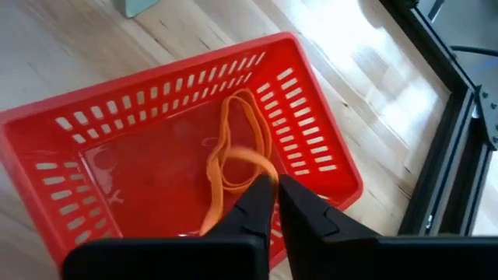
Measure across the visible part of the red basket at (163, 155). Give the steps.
Actual size ≈ 15.5 cm
Edge pixels: (24, 202), (332, 115)
Apparent size = sqrt((332 - 24)^2 + (202 - 115)^2) = 320 px
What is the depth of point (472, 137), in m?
0.312
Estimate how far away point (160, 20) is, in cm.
18.0
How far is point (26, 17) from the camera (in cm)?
14.7
